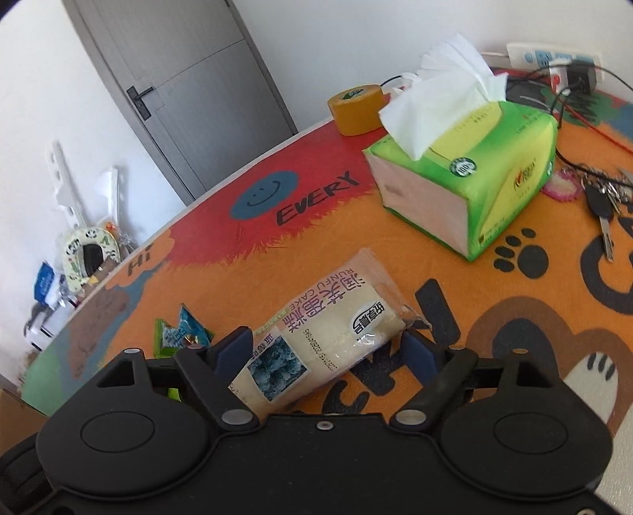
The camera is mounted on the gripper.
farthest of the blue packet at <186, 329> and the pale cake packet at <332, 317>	the blue packet
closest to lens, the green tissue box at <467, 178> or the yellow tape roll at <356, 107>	the green tissue box
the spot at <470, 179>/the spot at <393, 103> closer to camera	the spot at <470, 179>
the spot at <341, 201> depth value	27.4 cm
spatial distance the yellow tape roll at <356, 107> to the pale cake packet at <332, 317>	30.9 cm
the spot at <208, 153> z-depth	160.5 cm
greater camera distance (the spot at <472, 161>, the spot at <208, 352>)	the spot at <472, 161>
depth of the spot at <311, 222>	27.0 cm
